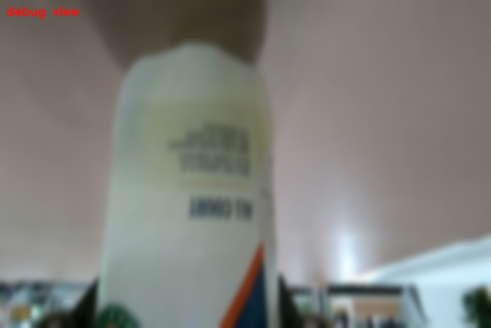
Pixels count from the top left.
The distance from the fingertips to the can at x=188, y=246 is 0.064 meters.
